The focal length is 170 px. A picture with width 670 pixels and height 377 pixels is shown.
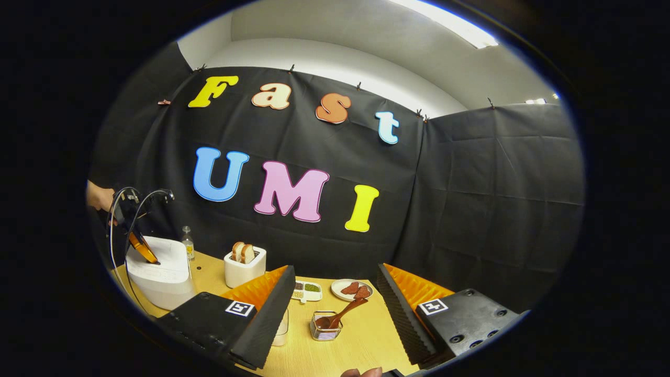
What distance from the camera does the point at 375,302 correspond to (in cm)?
55.8

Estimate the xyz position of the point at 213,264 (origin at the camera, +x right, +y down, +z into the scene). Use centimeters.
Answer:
(-59.2, 39.9, 58.5)

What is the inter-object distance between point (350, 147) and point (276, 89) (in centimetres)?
65.7

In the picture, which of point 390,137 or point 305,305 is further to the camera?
point 390,137

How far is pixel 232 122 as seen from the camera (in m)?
0.76

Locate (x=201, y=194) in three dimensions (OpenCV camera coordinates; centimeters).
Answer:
(-72.4, 1.2, 70.3)

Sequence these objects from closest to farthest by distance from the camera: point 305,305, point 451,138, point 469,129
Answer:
point 305,305, point 469,129, point 451,138

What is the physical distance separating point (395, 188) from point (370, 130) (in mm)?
459

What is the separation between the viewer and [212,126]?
703 mm

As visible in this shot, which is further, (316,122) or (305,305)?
(316,122)

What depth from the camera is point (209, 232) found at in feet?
2.38

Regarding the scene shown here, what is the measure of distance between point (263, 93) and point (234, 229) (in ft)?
3.06

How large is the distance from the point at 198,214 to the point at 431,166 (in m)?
1.52

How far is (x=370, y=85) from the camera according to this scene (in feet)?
3.54

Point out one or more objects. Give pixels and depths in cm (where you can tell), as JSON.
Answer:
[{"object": "white toaster", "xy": [244, 268], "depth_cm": 47.1}, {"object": "white rice cooker", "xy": [157, 272]}, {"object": "wire chopstick holder", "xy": [324, 333]}, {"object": "small bottle", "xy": [187, 241]}]

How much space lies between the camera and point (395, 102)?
3.649 feet

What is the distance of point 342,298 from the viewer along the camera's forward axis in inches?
22.54

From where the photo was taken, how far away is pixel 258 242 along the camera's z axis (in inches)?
31.96
